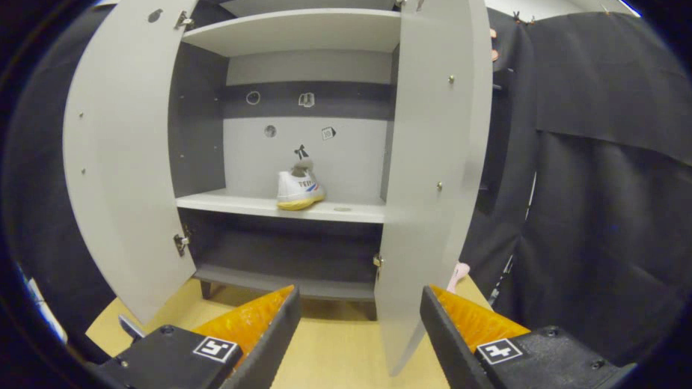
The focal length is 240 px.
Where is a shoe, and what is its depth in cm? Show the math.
Position in the image: (299, 188)
Opposite edges: (277, 196), (315, 178)
Size in pixels = √((315 − 277)² + (196 − 178)²) = 42 px
True size ≈ 8.2 cm
Depth = focal length × true size ÷ size in pixels = 240 × 8.2 ÷ 42 = 46.9 cm
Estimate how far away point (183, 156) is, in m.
0.450
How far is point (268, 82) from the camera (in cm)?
58.5
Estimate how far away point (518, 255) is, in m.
0.994
